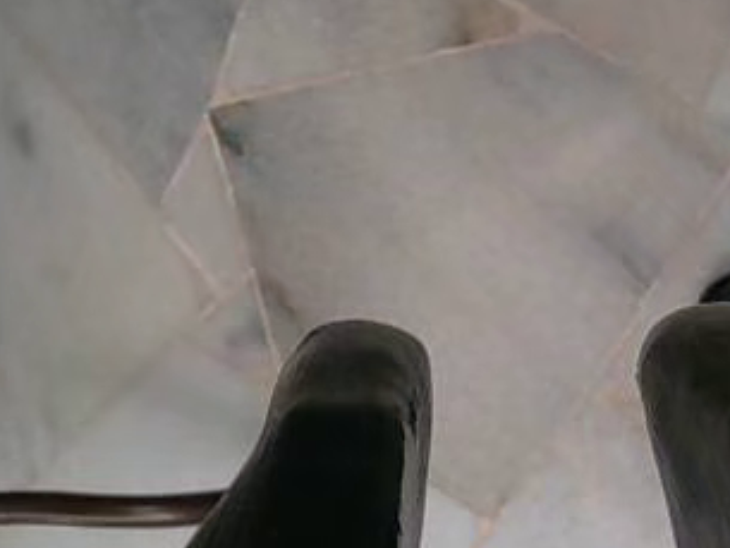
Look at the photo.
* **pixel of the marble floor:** x=494, y=89
